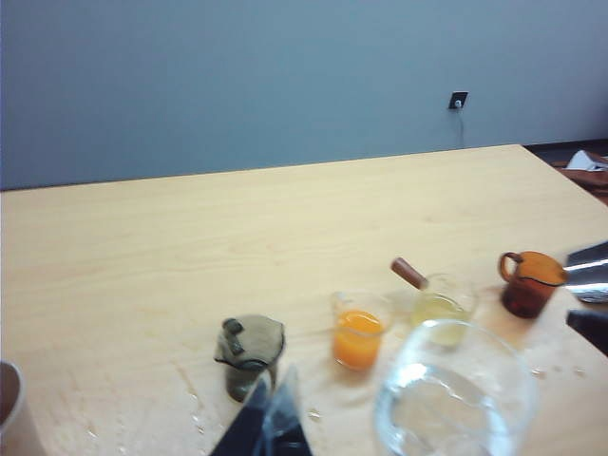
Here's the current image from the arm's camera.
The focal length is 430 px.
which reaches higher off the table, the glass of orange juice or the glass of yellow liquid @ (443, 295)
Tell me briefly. The glass of orange juice is taller.
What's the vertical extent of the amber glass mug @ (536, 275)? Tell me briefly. It stands 0.060 meters high.
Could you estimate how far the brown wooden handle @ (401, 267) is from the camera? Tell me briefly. Estimated at 0.509 meters.
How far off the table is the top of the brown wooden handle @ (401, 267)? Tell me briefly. Its top is 0.045 meters up.
